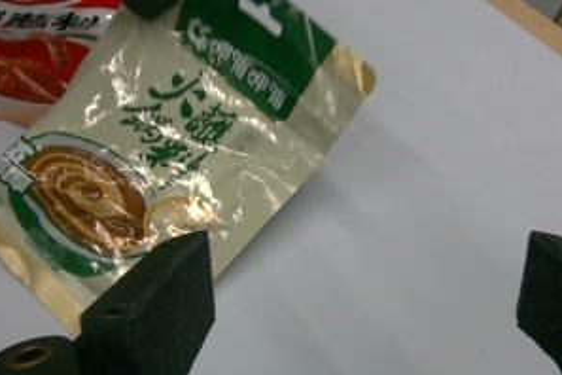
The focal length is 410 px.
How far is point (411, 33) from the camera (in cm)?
33.7
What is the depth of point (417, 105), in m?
0.288
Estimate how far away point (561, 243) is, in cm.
8.8
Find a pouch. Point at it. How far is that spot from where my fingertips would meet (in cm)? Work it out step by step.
Where the fingertips would meet: pixel (362, 251), depth ≈ 11.2 cm
Pouch: pixel (165, 154), depth ≈ 20.0 cm
Ahead = object depth − fingertip depth = 20.0 − 11.2 = 8.8 cm
Right of the fingertips ≈ -8.9 cm
Down from the fingertips ≈ -4.2 cm
Total distance = √(ahead² + right² + down²) = √(8.8² + (-8.9)² + (-4.2)²) = 13.2 cm
